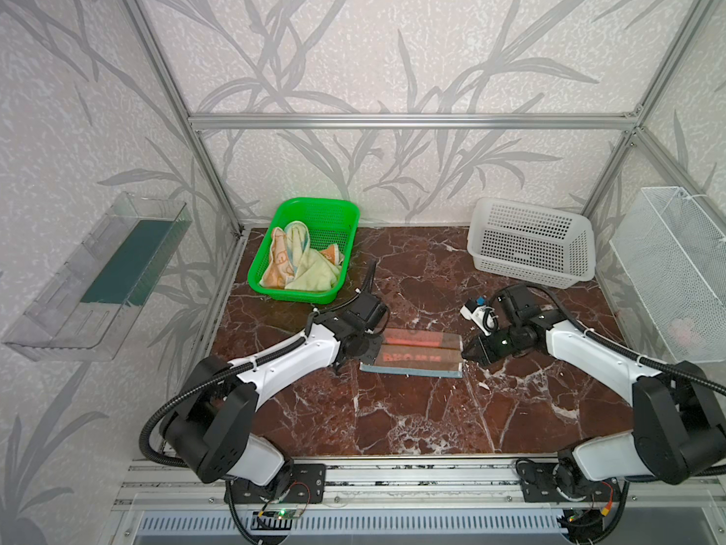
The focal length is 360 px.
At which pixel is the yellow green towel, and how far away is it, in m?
(313, 270), 1.038 m
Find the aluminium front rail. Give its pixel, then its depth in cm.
(346, 483), 76.7 cm
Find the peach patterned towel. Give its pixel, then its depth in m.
(279, 271), 1.034 m
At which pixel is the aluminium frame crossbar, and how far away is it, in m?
(389, 120), 0.967 m
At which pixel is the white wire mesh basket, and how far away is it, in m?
(695, 310), 0.787 m
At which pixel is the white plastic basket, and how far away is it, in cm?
(554, 247), 117.5 cm
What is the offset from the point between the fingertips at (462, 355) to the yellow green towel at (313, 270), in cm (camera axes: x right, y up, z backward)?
-39.7, 19.7, -17.4
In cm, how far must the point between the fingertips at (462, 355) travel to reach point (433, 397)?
12.6
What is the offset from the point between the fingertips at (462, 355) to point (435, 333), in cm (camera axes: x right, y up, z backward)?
-5.3, 3.0, -11.5
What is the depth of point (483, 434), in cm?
82.0
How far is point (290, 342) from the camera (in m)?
0.553
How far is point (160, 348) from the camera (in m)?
0.889
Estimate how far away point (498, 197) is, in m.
1.202
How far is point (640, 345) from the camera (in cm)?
99.7
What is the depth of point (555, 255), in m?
1.154
